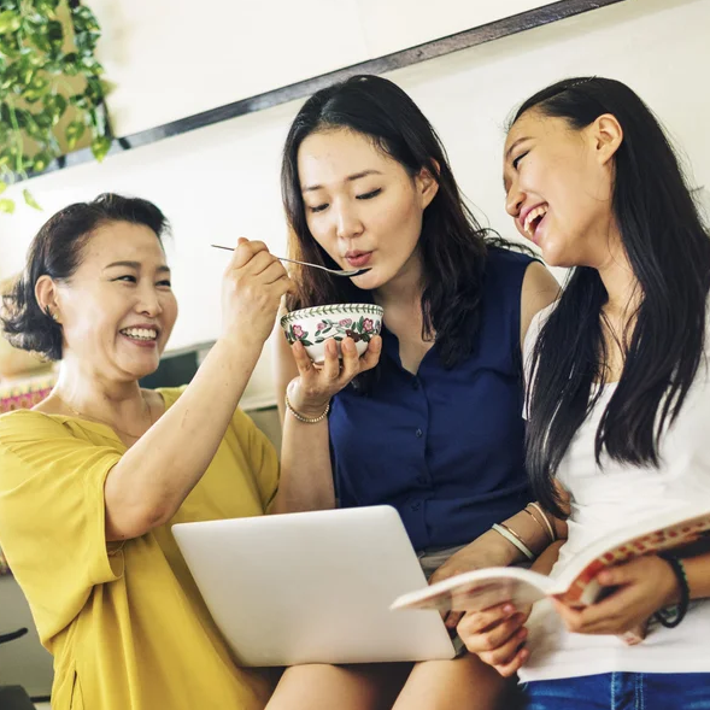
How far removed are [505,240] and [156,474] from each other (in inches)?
24.2

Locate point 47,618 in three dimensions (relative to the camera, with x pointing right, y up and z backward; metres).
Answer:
(-0.39, -0.33, -1.04)

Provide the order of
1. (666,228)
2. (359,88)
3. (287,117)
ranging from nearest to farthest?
(666,228) < (359,88) < (287,117)

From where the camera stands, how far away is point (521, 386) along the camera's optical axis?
111 centimetres

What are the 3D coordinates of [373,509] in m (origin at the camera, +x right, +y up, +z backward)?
(0.02, -0.16, -0.85)

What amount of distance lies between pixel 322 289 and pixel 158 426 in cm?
35

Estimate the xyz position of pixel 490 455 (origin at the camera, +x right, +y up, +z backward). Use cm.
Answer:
(18, -13, -110)

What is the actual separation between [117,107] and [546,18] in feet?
2.66

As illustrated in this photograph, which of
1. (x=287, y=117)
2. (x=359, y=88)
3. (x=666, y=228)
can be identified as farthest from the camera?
(x=287, y=117)

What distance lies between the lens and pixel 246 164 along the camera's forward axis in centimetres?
145

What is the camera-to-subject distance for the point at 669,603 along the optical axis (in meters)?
0.83

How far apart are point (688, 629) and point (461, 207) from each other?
0.63m

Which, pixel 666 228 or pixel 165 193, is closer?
pixel 666 228

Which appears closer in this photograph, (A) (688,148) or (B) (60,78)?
(A) (688,148)

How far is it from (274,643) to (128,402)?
0.42 metres

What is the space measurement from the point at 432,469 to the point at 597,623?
14.2 inches

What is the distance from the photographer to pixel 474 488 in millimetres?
1107

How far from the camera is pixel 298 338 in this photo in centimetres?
103

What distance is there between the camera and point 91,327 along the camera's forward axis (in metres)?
1.17

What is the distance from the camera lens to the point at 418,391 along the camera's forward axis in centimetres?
114

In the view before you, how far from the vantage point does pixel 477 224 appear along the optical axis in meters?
1.24

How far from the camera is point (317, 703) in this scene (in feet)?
3.21

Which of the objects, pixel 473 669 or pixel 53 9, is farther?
pixel 53 9
